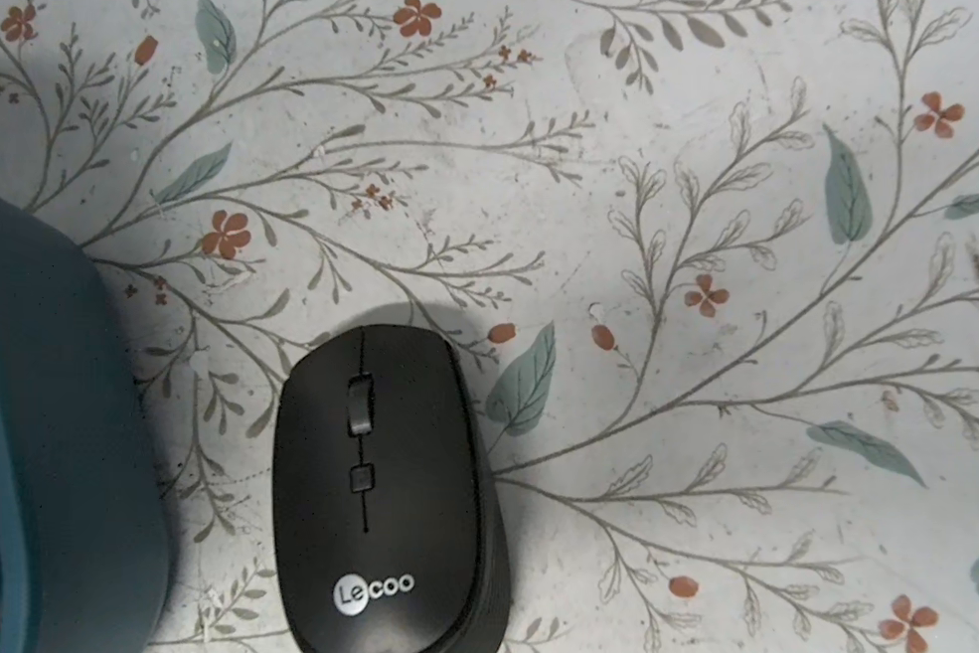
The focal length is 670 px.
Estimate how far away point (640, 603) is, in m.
0.194
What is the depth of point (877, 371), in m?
0.197
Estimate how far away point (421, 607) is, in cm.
16.7
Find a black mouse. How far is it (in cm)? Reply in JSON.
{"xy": [386, 515], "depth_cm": 17.2}
